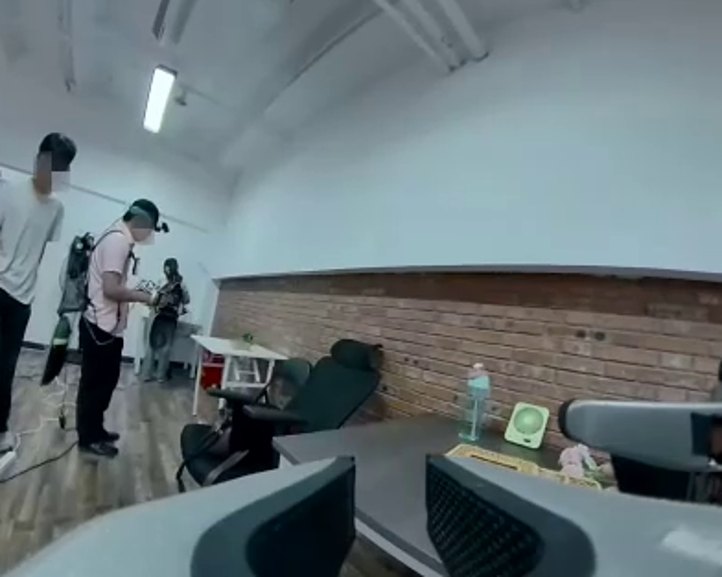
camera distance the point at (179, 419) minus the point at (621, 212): 1.45 m
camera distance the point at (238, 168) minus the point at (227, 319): 0.57 m
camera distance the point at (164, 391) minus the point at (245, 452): 1.83 m
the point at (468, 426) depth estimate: 0.87 m
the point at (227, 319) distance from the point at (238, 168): 2.38 m
